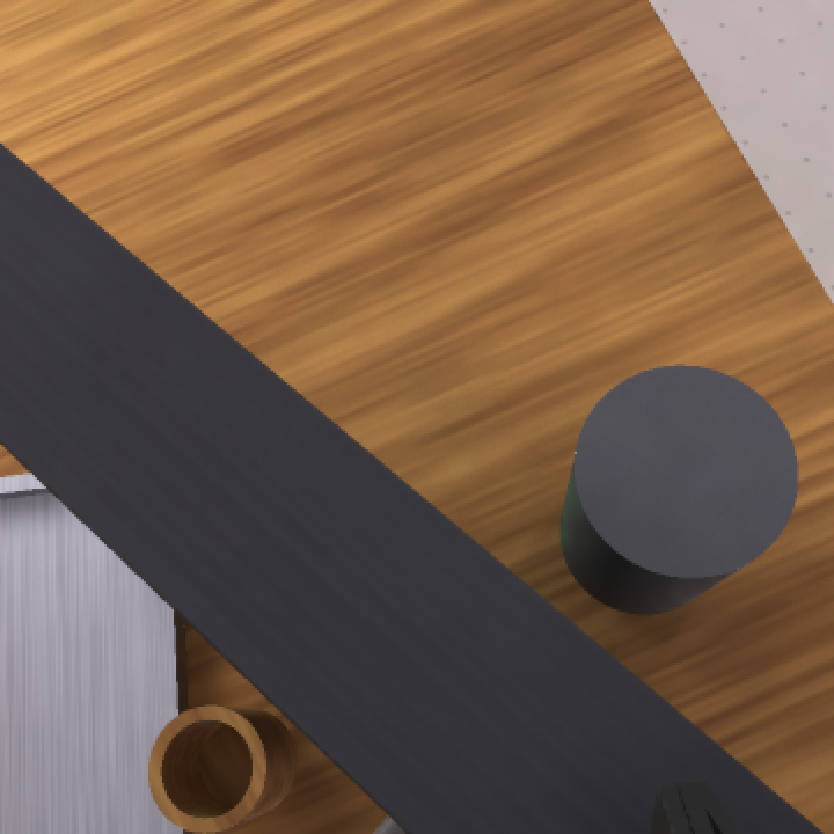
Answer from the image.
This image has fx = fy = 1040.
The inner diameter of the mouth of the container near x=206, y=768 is 2.4 cm.
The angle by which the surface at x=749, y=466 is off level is 0°.
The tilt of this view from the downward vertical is 17°.
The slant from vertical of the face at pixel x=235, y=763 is 90°.
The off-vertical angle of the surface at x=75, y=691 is 90°.
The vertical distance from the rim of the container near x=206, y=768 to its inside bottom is 3.4 cm.
